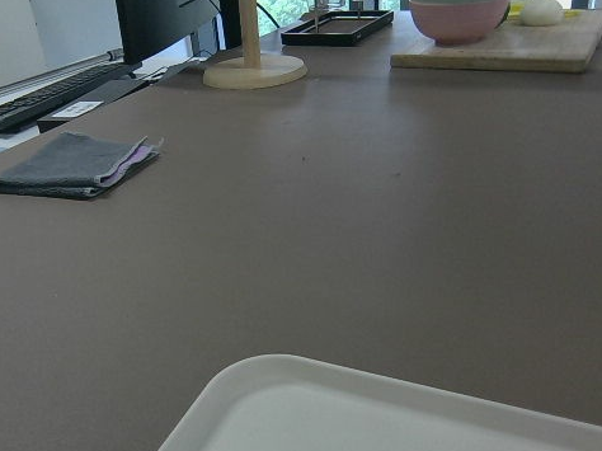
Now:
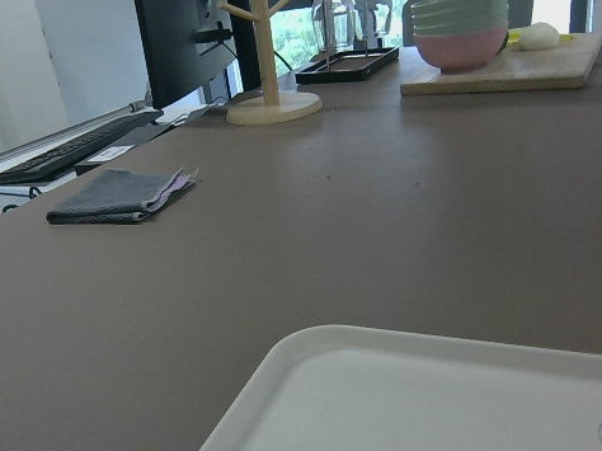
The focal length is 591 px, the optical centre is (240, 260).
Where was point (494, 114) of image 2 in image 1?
[488, 97]
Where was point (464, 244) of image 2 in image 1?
[442, 255]
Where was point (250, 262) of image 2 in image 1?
[205, 259]
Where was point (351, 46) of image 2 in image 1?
[344, 6]
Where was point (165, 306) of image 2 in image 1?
[103, 309]
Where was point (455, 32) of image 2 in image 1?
[454, 1]
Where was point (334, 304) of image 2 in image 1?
[291, 321]
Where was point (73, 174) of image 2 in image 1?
[35, 130]
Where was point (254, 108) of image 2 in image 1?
[233, 70]
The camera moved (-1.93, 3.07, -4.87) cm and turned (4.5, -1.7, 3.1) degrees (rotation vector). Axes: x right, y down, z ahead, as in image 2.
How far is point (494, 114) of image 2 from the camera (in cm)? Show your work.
In image 1: (488, 97)
Lens distortion: small
With the camera's turn undone = (488, 97) rotated by (-4.5, 1.7, -3.1) degrees = (496, 131)
Parallax in y = 131 - 114 = 17 px
Pixels from centre = 131 - 260 = -129 px
Depth = (focal length * move down - pixels from centre * move ahead) / parallax = (591 * 3.07 - (-129) * (-4.87)) / 17 = (1814.37 - 628.23) / 17 = 1186.14 / 17 = 69.8 cm
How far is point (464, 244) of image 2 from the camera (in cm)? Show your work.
In image 1: (442, 255)
Lens distortion: small
With the camera's turn undone = (442, 255) rotated by (-4.5, 1.7, -3.1) degrees = (463, 290)
Parallax in y = 290 - 244 = 46 px
Pixels from centre = 290 - 260 = 30 px
Depth = (focal length * move down - pixels from centre * move ahead) / parallax = (591 * 3.07 - 30 * (-4.87)) / 46 = (1814.37 - (-146.1)) / 46 = 1960.47 / 46 = 42.6 cm
